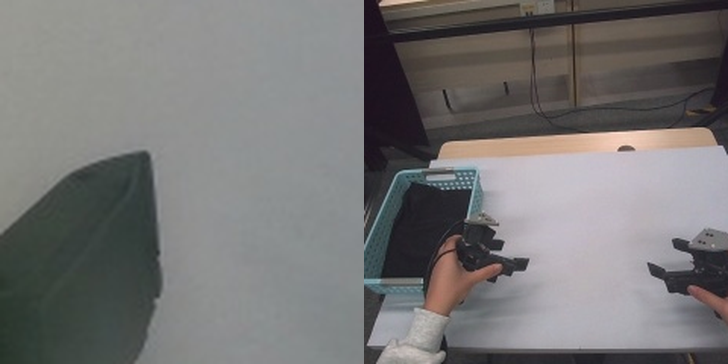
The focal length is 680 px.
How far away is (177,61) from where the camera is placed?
0.217 m

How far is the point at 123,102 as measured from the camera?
0.212 m

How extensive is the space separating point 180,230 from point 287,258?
1.15 inches

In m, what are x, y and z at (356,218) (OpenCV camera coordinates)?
(0.043, 0.009, 0.165)

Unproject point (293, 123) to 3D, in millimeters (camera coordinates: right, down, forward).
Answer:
(31, -16, 189)

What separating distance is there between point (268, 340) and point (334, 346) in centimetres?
1.5

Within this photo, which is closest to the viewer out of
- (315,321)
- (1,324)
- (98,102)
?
(1,324)

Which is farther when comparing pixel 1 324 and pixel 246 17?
pixel 246 17

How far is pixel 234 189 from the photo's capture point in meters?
0.181

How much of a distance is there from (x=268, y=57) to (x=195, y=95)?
0.025m

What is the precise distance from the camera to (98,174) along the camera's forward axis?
95 mm

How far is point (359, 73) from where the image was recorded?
0.194 m

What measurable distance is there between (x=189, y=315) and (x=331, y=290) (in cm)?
3.3

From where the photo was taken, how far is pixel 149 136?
20.1 centimetres

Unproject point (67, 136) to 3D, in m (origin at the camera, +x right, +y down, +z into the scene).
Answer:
(-0.031, -0.013, 0.210)

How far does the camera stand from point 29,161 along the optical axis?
0.679 feet

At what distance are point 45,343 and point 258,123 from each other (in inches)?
5.14

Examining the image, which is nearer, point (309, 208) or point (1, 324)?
point (1, 324)

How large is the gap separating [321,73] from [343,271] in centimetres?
6.7

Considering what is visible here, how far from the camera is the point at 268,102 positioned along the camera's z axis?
0.645ft

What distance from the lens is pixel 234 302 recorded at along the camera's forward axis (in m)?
0.161

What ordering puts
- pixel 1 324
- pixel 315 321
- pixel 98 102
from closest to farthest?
pixel 1 324 → pixel 315 321 → pixel 98 102

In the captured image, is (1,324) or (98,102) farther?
(98,102)
